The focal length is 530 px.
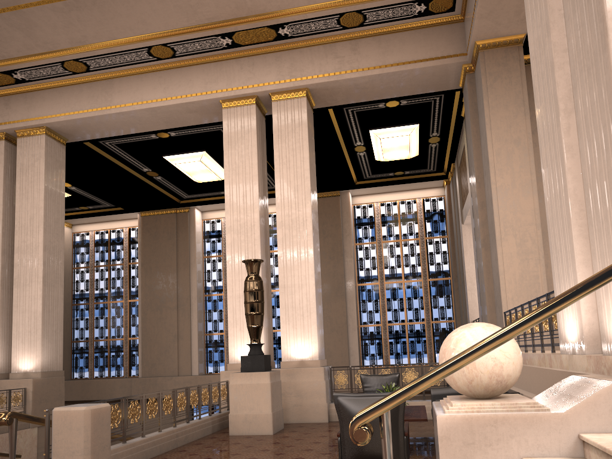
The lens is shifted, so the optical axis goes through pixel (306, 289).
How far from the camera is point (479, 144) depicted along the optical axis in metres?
9.49

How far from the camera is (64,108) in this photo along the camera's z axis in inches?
441

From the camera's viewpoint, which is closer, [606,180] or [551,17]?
[606,180]

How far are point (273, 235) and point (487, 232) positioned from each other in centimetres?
963

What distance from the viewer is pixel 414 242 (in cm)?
1686

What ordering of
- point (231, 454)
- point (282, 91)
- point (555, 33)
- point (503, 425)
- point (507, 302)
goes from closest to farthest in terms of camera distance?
point (503, 425) → point (555, 33) → point (231, 454) → point (507, 302) → point (282, 91)

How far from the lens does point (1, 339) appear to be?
11.2 m

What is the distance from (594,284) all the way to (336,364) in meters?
14.2

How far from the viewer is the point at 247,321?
8.59 m

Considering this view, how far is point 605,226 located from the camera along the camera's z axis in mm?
3287

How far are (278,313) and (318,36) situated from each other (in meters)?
9.39

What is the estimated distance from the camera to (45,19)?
937 cm

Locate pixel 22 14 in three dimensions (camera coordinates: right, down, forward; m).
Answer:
(-4.96, -4.82, 9.20)

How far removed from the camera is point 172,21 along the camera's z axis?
9571 mm

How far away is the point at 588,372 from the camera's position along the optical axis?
146 inches

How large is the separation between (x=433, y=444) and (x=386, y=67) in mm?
6902

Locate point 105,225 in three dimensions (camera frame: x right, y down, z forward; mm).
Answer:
(-7298, -2341, 19165)

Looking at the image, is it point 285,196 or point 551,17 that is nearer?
point 551,17

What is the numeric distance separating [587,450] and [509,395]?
0.71m

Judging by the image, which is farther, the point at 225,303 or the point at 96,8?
the point at 225,303

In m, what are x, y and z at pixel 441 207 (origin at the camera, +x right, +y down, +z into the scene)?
(4.34, -2.63, 16.81)

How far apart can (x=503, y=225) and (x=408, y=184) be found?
326 inches

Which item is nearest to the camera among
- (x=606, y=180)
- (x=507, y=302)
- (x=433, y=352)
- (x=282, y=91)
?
(x=606, y=180)
